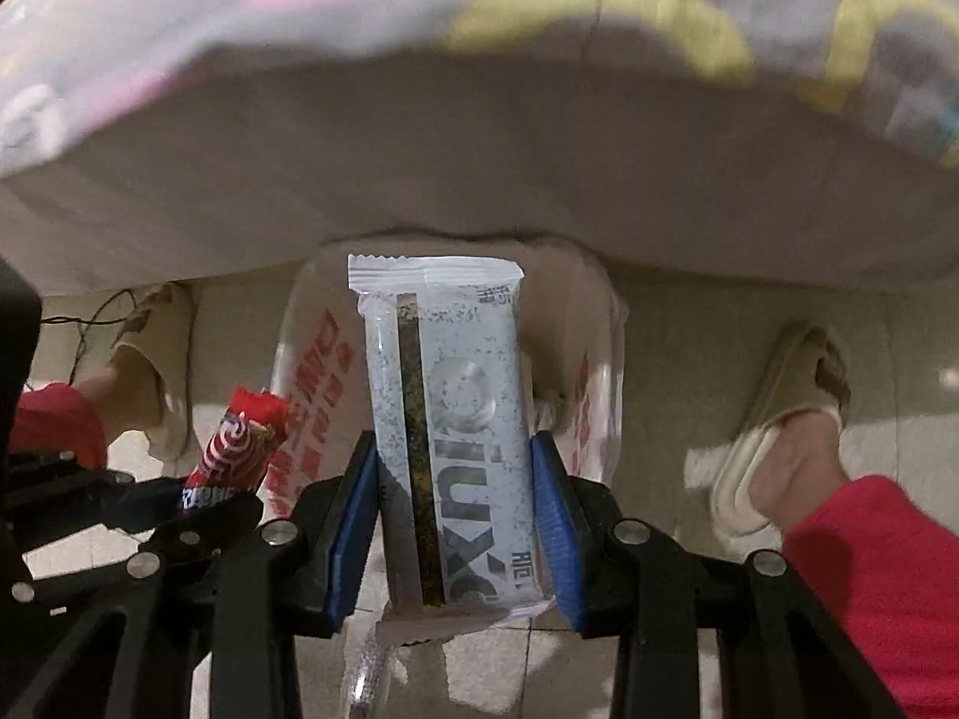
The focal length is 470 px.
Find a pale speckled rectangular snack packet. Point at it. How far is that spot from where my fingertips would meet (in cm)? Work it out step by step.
Where the fingertips would meet: at (463, 461), depth ≈ 12.9 cm
Pale speckled rectangular snack packet: at (440, 317), depth ≈ 12.7 cm
Forward = object depth - fingertip depth = 12.7 - 12.9 = -0.2 cm
Right of the fingertips ≈ -0.6 cm
Down from the fingertips ≈ -4.0 cm
Total distance = √(forward² + right² + down²) = √((-0.2)² + (-0.6)² + (-4.0)²) = 4.0 cm
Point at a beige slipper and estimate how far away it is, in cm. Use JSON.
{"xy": [804, 375], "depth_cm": 39.0}
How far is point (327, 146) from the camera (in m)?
0.17
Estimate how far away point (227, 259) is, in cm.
33.1
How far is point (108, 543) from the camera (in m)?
0.55
